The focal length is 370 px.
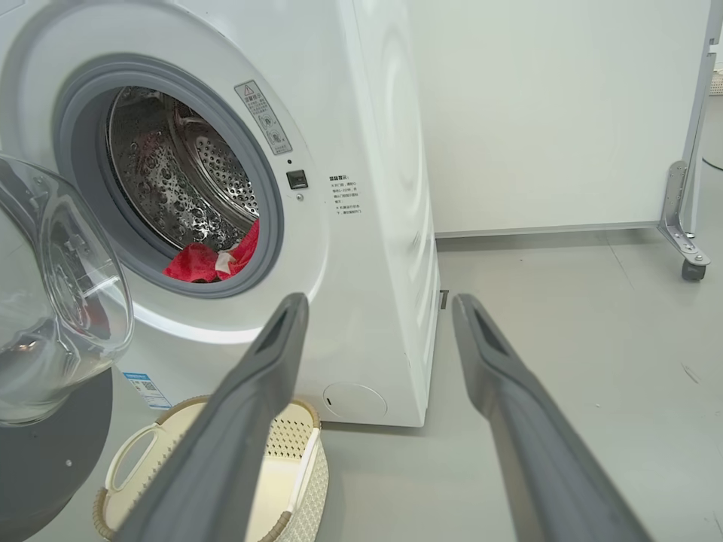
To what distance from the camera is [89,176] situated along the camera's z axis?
20.99 inches

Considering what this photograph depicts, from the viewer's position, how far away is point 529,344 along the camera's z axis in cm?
75.8

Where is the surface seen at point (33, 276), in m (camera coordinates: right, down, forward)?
(-0.292, 0.005, 0.321)

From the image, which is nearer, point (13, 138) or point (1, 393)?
point (1, 393)

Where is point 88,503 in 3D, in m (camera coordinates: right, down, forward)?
(-0.500, 0.424, 0.625)

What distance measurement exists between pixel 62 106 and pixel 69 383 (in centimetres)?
35.8

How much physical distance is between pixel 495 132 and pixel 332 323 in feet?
2.148

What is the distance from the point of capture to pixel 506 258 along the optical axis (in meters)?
1.068

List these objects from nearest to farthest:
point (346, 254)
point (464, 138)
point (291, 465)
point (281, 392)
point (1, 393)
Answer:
1. point (281, 392)
2. point (1, 393)
3. point (346, 254)
4. point (291, 465)
5. point (464, 138)

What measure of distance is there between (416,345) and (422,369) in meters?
0.073

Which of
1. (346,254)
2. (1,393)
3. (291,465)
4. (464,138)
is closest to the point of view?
(1,393)

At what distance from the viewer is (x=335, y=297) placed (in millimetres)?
491

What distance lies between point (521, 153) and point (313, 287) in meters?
0.675

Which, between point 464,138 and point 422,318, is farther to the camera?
point 464,138

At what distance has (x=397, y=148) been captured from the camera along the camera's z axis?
506 mm

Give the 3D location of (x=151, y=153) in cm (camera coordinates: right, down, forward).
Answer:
(-37.4, -21.0, 66.7)

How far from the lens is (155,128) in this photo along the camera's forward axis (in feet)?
2.205

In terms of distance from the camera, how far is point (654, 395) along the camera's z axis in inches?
23.51

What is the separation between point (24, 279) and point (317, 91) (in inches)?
12.24

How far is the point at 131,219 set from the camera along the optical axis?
0.587 metres

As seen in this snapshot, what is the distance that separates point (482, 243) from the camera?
1168 millimetres

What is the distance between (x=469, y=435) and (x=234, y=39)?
63.2 cm
